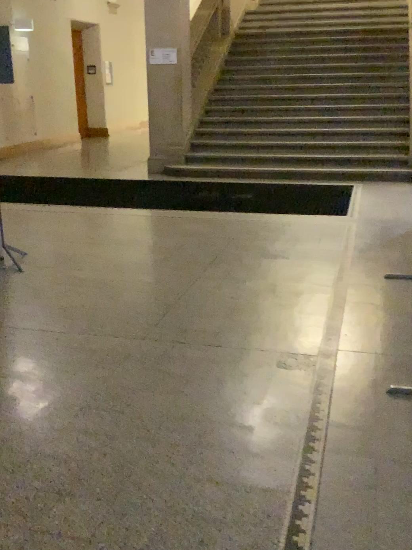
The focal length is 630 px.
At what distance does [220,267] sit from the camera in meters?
4.87

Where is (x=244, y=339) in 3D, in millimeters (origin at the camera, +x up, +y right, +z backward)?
(-368, 218, -3596)

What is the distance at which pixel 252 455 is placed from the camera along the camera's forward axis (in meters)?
2.51

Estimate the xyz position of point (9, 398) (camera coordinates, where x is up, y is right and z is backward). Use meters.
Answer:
(-0.59, -0.93, -2.96)

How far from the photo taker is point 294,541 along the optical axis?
6.69 feet

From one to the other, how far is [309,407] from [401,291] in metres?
1.76

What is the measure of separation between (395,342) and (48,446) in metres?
1.98

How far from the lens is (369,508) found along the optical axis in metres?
2.19

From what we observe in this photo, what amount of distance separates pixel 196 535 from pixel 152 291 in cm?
246

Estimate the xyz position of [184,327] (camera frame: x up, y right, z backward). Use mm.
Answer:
(-316, -128, -3778)

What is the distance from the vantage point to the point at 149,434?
2.66 meters

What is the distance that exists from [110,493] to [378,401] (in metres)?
1.30

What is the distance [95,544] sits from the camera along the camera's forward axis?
6.67 ft

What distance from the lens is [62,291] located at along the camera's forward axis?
4.41 metres

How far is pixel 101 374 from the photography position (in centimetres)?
320

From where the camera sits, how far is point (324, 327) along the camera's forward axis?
3732 mm
